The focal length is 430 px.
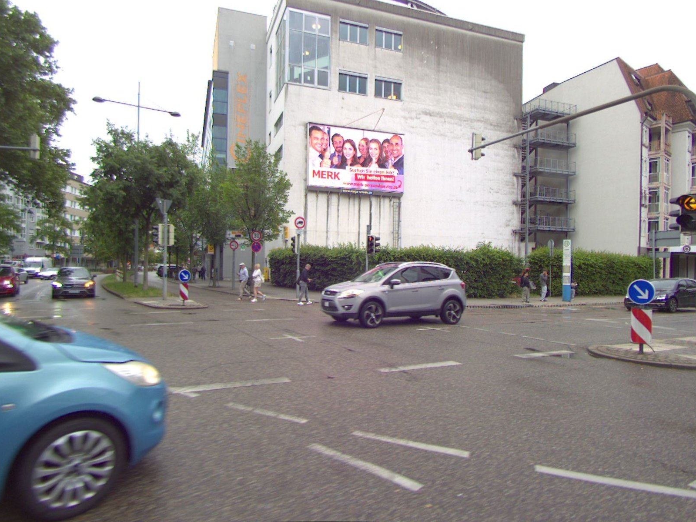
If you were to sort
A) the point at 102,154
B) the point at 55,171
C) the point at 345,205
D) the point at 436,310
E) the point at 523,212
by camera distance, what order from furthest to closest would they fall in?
the point at 523,212 → the point at 345,205 → the point at 55,171 → the point at 102,154 → the point at 436,310

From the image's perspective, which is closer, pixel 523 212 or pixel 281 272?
pixel 281 272

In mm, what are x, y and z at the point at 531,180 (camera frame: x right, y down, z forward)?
(22122, -9316, 52968)

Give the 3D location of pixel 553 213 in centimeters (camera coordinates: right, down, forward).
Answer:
(2302, -513, 4921)

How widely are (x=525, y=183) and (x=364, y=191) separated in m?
17.9

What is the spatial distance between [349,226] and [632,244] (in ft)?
87.0

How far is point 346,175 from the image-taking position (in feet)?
127

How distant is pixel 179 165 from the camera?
21023 mm

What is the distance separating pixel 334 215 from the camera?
3883 cm

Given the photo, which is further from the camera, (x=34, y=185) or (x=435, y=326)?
(x=34, y=185)

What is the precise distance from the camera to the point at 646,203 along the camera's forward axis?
4280 centimetres

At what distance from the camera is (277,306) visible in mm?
15488

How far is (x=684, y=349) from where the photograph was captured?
27.5ft

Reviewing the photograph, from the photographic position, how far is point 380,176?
39.8m

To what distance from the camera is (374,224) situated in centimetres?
4026

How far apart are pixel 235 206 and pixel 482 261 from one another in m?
14.2

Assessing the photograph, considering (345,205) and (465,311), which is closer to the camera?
(465,311)

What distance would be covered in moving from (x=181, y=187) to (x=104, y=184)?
10.9 feet

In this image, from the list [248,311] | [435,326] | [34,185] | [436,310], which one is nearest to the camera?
[435,326]

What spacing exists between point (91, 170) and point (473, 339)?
63.9 feet

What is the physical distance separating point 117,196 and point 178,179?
2.88 m

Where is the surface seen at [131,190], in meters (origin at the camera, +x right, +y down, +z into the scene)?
(-9.99, -3.13, 19.32)

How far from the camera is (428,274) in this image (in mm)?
12070
